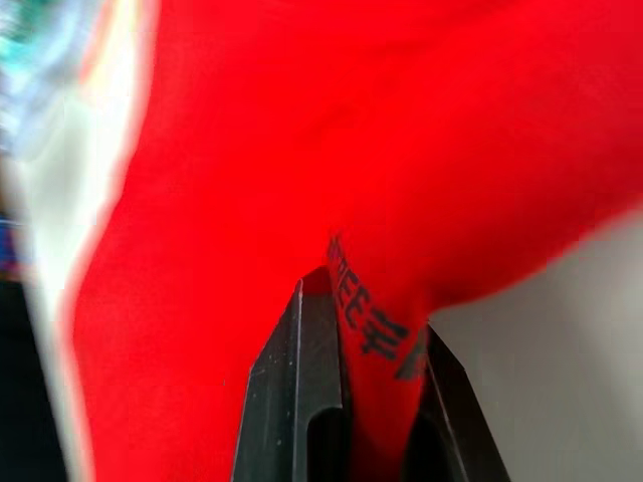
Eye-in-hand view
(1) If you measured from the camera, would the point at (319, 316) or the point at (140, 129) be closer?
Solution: The point at (319, 316) is in front.
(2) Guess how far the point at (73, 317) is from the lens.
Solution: Its depth is about 16.9 centimeters.
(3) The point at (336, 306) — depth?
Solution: 6.6 centimeters, roughly.
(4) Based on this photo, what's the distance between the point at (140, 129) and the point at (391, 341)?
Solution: About 16.6 centimeters apart.
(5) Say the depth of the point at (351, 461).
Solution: Maybe 5.8 centimeters.
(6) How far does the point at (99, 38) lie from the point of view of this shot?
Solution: I'd estimate 25.5 centimeters.
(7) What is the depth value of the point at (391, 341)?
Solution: It's roughly 6.1 centimeters from the lens.
